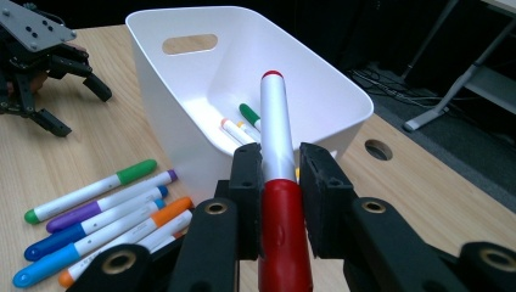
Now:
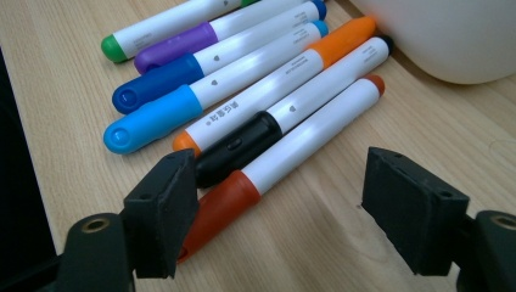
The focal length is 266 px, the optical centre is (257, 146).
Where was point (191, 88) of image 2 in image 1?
[75, 245]
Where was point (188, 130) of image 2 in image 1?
[69, 269]
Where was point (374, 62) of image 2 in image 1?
[183, 225]
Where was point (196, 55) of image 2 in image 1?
[82, 223]
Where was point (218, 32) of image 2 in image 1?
[101, 206]
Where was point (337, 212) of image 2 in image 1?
out of view
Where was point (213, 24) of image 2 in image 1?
[99, 202]
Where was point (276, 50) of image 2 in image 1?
[130, 219]
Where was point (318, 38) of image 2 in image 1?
[156, 211]
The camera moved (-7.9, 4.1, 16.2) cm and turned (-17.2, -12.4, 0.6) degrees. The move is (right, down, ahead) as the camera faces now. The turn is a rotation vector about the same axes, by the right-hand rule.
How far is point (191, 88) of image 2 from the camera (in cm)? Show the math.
Same point in image 1: (75, 245)
Lens distortion: small
With the camera's turn undone = (75, 245) rotated by (17.2, 12.4, -0.6) degrees = (158, 156)
Disparity in y = 156 - 88 = 68 px
Pixels from centre = 156 - 146 = 10 px
Depth = (focal length * move down - pixels from centre * move ahead) / disparity = (266 * 4.1 - 10 * 16.2) / 68 = (1090.6 - 162) / 68 = 928.6 / 68 = 13.7 cm
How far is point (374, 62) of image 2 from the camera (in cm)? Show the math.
Same point in image 1: (183, 225)
Lens distortion: small
With the camera's turn undone = (183, 225) rotated by (17.2, 12.4, -0.6) degrees = (245, 142)
Disparity in x = 245 - 374 = -129 px
Pixels from centre = 245 - 257 = -12 px
Depth = (focal length * move right - pixels from centre * move ahead) / disparity = (266 * (-7.9) - (-12) * 16.2) / (-129) = (-2101.4 - (-194.4)) / (-129) = -1907 / (-129) = 14.8 cm
